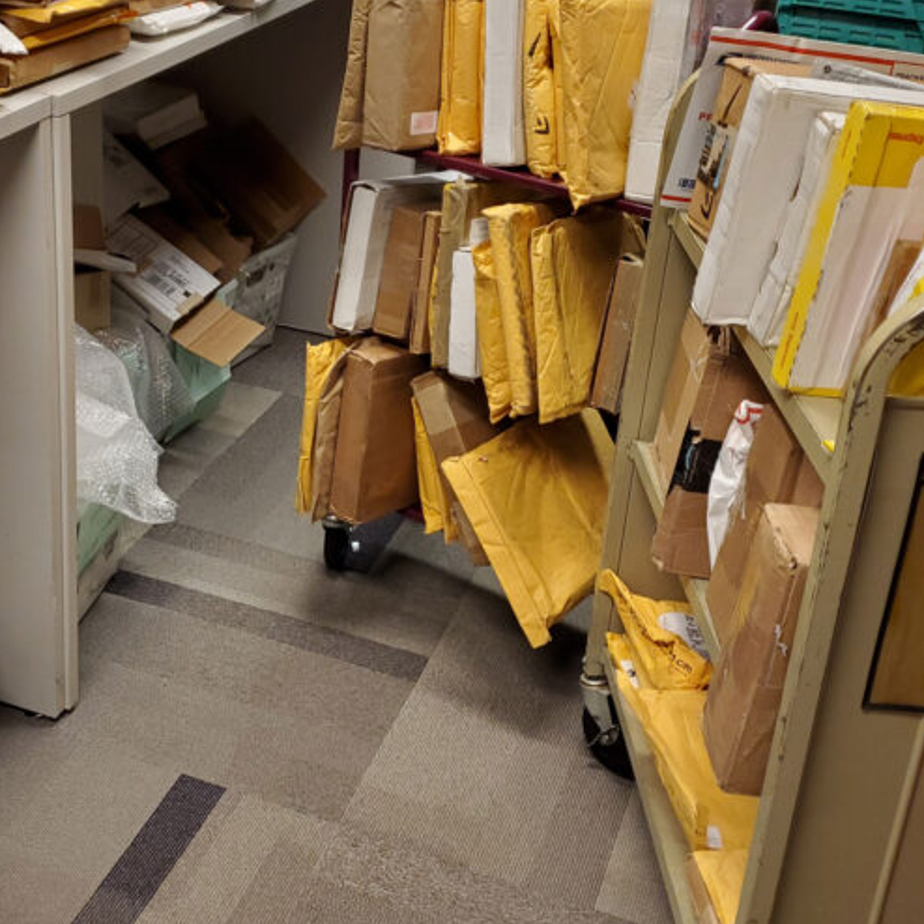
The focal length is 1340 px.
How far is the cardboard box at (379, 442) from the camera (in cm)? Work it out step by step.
Opposite edges: (371, 338), (369, 521)
Actual size ≈ 29.1 cm
Apparent size = sqrt((371 - 369)^2 + (521 - 338)^2) = 183 px
Depth = focal length * actual size / apparent size = 1340 * 29.1 / 183 = 213.1 cm
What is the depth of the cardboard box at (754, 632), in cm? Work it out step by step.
Opposite edges: (785, 504), (725, 791)
Actual size ≈ 27.4 cm
Apparent size = sqrt((785 - 725)^2 + (791 - 504)^2) = 293 px
Depth = focal length * actual size / apparent size = 1340 * 27.4 / 293 = 125.3 cm
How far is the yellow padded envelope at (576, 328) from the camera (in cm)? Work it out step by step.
Opposite edges: (575, 214), (575, 414)
Actual size ≈ 29.8 cm
Apparent size = 414 - 214 = 200 px
Depth = focal length * actual size / apparent size = 1340 * 29.8 / 200 = 199.7 cm
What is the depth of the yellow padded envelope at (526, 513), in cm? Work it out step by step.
Opposite edges: (452, 456), (546, 643)
Actual size ≈ 32.8 cm
Apparent size = sqrt((546 - 452)^2 + (643 - 456)^2) = 209 px
Depth = focal length * actual size / apparent size = 1340 * 32.8 / 209 = 210.3 cm
